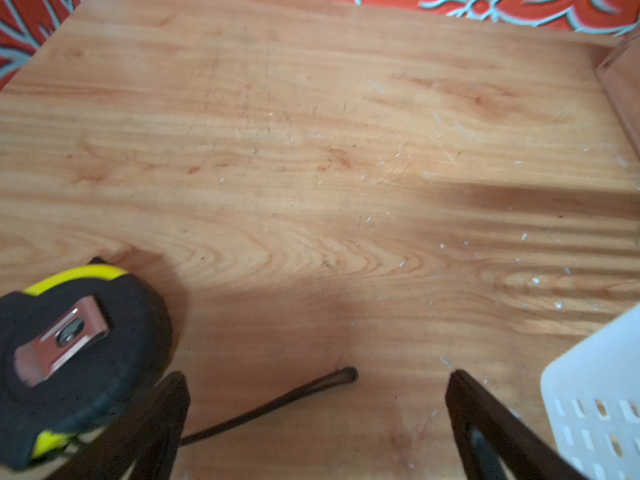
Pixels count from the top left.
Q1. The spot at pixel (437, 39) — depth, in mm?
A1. 300

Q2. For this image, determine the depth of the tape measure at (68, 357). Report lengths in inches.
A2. 4.4

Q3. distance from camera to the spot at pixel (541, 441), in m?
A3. 0.067

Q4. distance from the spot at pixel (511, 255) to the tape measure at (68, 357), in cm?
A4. 24.9

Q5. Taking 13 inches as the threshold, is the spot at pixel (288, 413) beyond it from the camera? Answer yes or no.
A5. no

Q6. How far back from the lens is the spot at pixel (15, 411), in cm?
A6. 10.3

